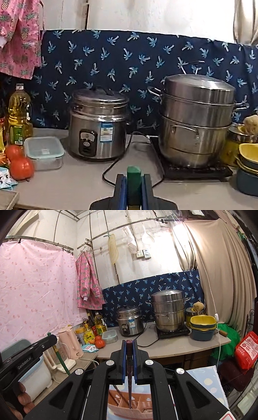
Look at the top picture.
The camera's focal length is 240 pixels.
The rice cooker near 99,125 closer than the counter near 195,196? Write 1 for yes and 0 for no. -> 0
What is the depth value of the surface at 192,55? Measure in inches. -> 44.1 in
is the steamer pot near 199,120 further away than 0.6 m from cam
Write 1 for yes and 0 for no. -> 1
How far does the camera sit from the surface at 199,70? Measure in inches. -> 44.8 in
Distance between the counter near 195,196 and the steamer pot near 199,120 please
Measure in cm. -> 26.2 cm
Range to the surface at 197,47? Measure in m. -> 1.115 m
